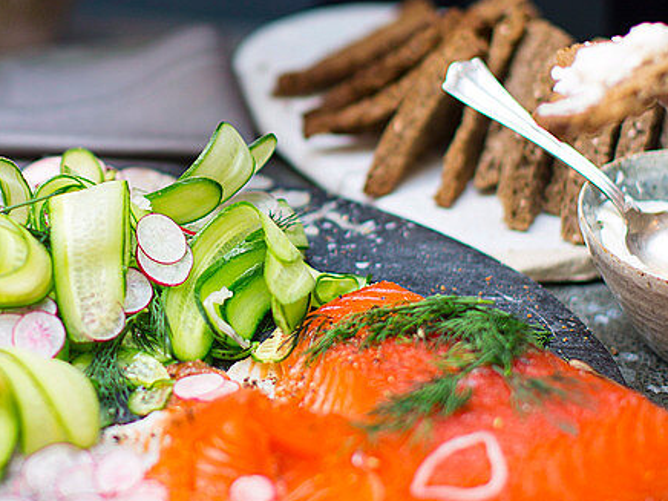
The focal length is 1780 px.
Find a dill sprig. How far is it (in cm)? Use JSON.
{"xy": [460, 354], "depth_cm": 53.0}
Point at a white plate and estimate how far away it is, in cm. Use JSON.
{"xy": [359, 150], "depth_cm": 72.5}
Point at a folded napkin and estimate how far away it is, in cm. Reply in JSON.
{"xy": [91, 100], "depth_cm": 76.1}
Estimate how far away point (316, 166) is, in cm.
71.1
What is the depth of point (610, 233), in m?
0.594
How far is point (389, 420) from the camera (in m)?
0.506
